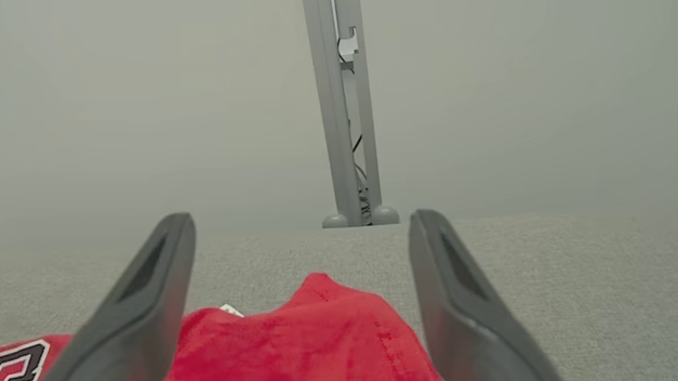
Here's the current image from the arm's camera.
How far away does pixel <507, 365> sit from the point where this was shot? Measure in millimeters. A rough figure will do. 74
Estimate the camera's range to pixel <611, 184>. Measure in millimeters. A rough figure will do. 725
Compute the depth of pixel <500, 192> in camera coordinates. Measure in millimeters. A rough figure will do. 745
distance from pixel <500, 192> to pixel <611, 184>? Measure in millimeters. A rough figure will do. 140
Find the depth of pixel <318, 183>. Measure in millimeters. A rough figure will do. 751
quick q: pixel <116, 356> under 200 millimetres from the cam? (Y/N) Y.
